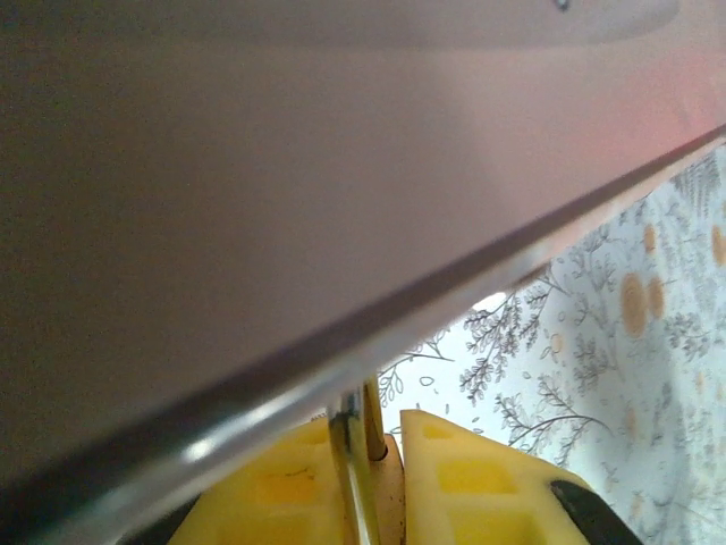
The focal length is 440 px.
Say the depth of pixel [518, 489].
6.3 centimetres.
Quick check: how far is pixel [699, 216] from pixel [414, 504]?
42.1 centimetres.
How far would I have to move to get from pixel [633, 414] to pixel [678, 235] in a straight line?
15.7 centimetres.
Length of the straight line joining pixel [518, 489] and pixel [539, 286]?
14.4 centimetres.
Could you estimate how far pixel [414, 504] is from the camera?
6.2 centimetres.
